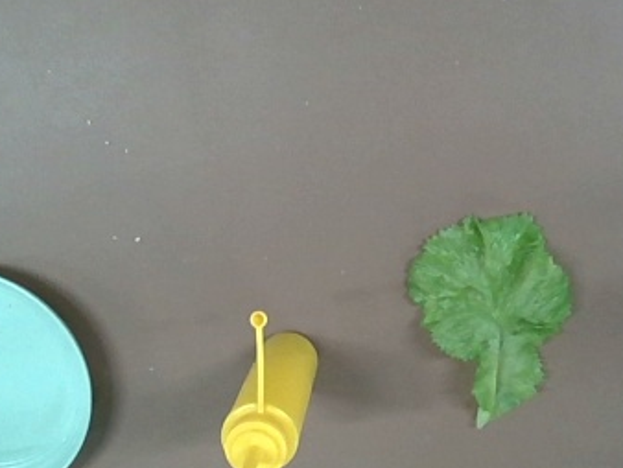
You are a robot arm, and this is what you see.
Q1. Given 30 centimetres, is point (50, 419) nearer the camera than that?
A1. no

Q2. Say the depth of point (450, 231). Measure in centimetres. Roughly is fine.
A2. ~54 centimetres

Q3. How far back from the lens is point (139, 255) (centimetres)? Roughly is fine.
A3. ~57 centimetres

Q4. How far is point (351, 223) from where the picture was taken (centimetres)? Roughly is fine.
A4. ~54 centimetres

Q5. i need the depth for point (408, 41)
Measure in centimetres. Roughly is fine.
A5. ~52 centimetres

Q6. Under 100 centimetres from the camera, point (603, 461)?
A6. yes

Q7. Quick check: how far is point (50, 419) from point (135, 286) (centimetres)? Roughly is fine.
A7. ~13 centimetres

